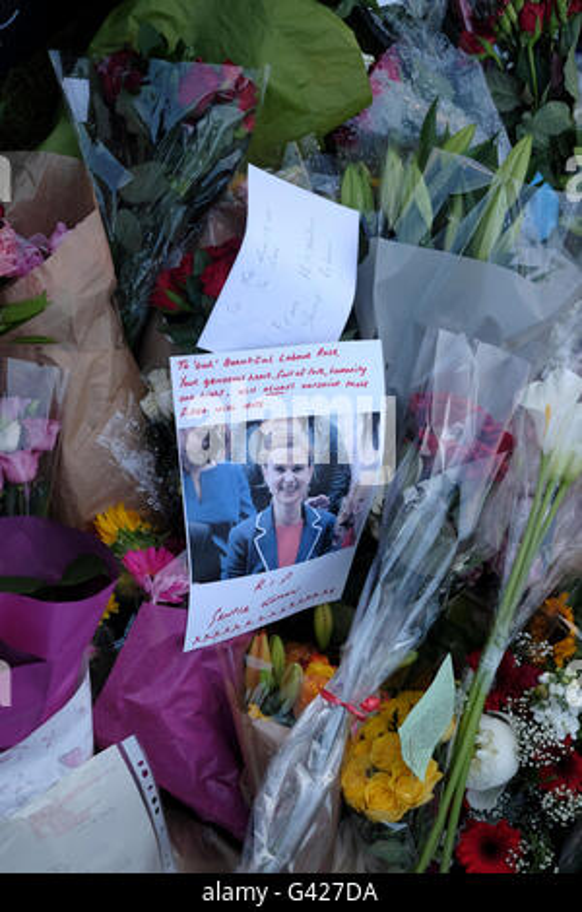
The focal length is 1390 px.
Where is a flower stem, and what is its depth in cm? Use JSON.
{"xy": [489, 662], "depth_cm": 127.7}
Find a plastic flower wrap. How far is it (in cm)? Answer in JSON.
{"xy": [394, 585], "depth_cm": 128.1}
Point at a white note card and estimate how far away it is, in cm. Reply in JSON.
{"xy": [288, 270], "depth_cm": 133.1}
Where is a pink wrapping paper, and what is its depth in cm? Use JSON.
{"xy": [177, 715], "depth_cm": 130.4}
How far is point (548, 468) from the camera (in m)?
1.251
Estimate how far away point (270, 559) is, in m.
1.300
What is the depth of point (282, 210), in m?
1.344
